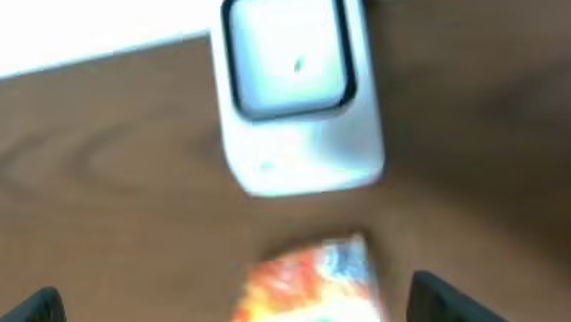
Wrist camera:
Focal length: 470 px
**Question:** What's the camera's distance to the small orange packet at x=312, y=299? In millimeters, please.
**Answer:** 288 millimeters

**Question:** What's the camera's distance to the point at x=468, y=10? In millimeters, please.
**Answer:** 340 millimeters

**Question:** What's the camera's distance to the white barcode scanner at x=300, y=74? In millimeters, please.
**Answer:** 275 millimeters

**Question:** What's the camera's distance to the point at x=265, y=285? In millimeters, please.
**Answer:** 298 millimeters

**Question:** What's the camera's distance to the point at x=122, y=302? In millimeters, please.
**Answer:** 320 millimeters

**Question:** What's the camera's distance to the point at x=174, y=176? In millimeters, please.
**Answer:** 344 millimeters

